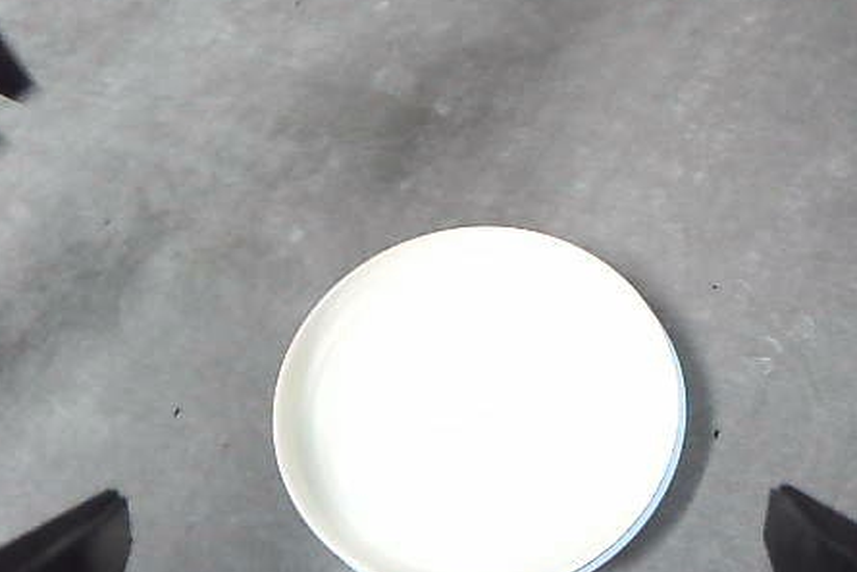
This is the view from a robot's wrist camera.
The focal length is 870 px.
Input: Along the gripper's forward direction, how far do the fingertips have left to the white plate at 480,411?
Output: 298 mm
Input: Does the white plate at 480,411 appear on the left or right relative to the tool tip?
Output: Right
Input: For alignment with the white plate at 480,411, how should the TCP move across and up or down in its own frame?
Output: Right 17 mm, down 142 mm
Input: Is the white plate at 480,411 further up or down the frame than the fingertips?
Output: Up
